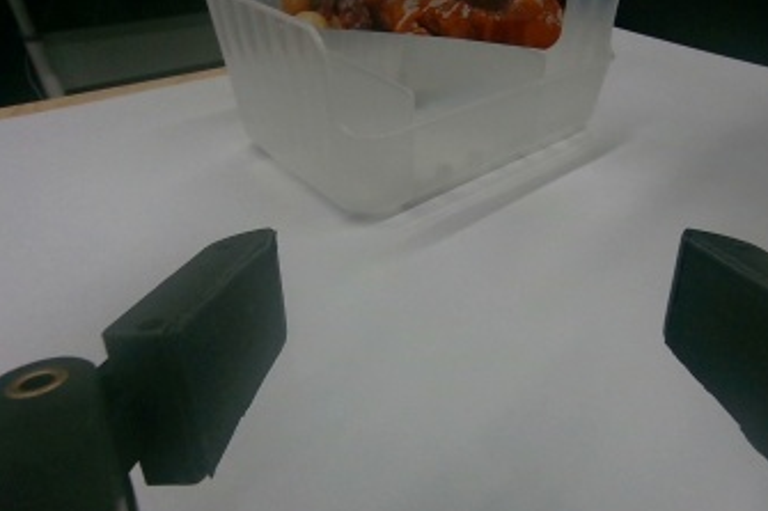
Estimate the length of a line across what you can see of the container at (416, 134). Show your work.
Real size ≈ 23.5 cm
Opposite edges: (239, 106), (594, 106)
Apparent size = 594 - 239 = 355 px
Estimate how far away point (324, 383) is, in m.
0.178
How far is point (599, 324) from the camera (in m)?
0.213
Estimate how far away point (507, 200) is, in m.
0.286
